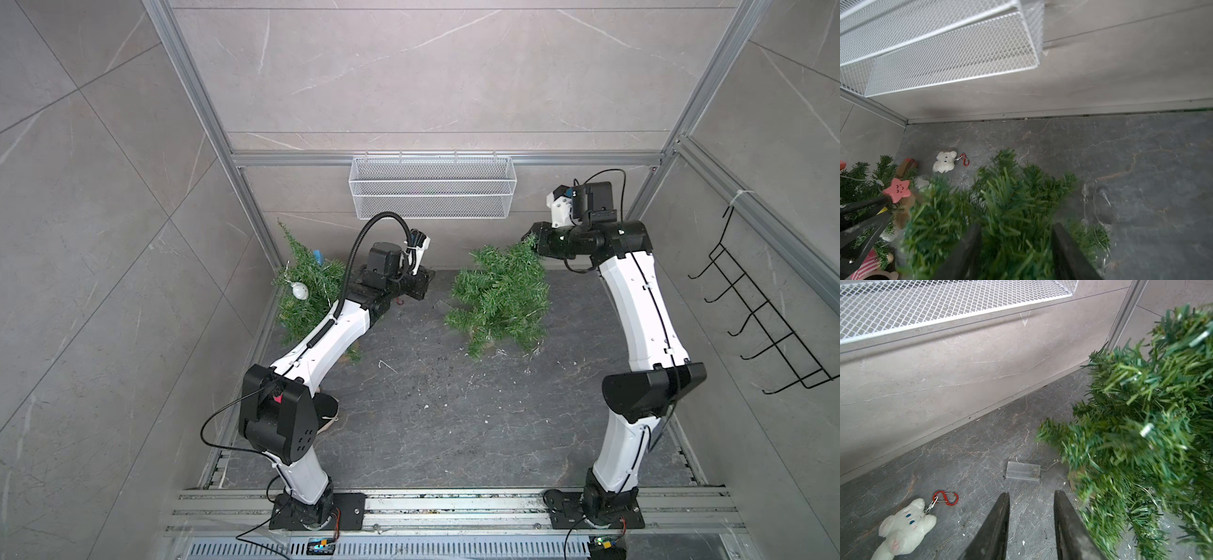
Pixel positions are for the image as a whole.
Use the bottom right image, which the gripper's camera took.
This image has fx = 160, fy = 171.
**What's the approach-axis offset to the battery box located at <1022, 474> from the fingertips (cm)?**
20.8 cm

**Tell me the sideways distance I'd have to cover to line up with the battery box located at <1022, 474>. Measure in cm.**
2.2 cm left

